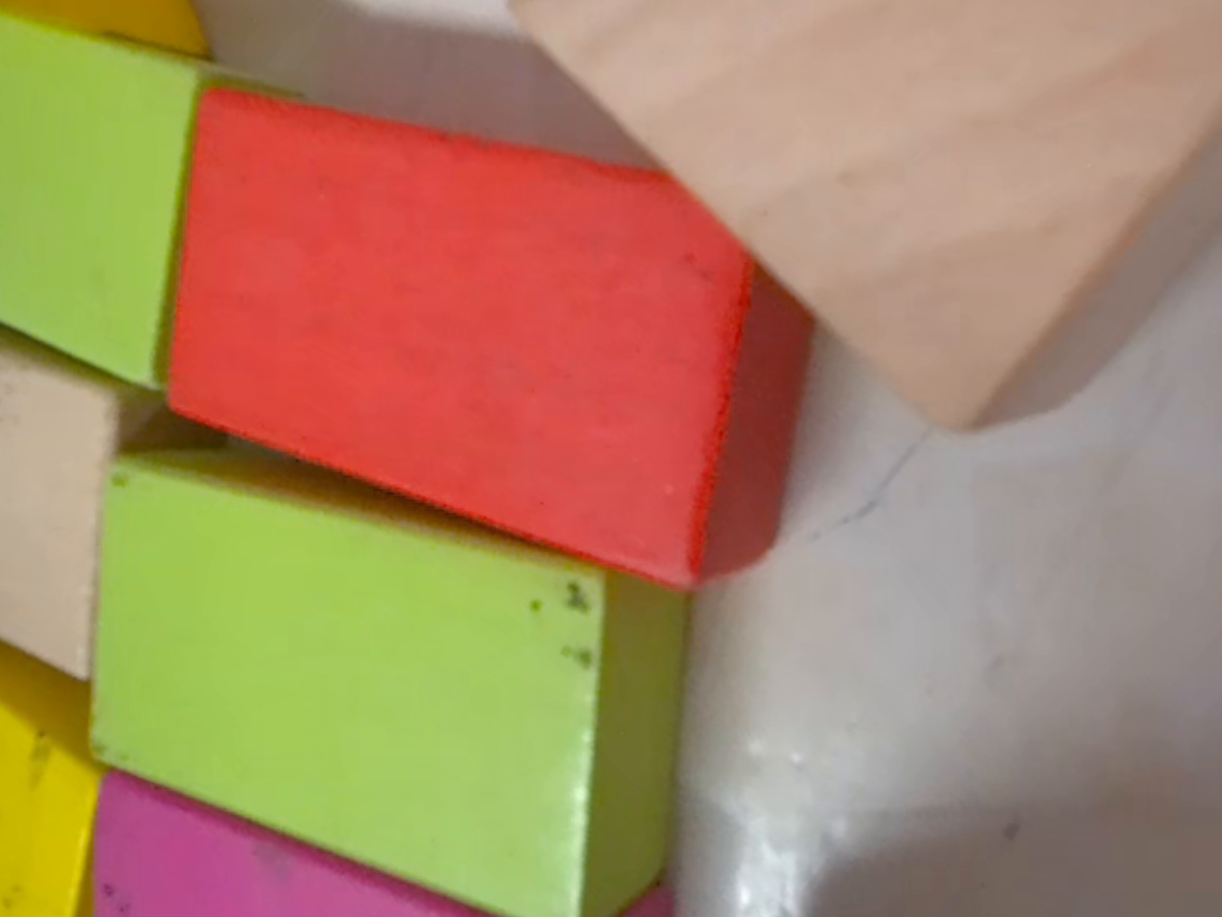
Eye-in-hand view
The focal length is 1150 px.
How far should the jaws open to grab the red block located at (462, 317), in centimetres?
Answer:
2.9 centimetres
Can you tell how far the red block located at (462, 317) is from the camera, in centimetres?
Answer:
9.7 centimetres
